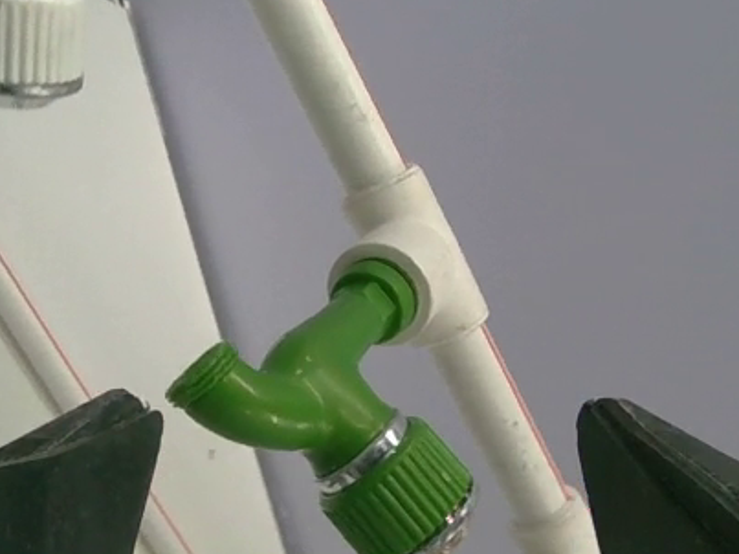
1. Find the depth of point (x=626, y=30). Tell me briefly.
68.8 cm from the camera.
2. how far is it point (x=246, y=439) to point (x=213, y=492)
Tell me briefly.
About 57.7 cm, straight-line.
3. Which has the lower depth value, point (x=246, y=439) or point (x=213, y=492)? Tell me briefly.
Point (x=246, y=439) is in front.
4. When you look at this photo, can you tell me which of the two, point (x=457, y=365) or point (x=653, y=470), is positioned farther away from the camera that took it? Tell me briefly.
Point (x=457, y=365) sits farther back.
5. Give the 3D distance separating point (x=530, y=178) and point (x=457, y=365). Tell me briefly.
Just about 46.1 cm.
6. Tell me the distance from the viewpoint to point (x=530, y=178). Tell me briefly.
Point (x=530, y=178) sits about 72.7 cm away.
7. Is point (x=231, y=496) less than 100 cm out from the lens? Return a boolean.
true
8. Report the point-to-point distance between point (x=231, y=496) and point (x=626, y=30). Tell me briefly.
Somewhere around 55.6 cm.
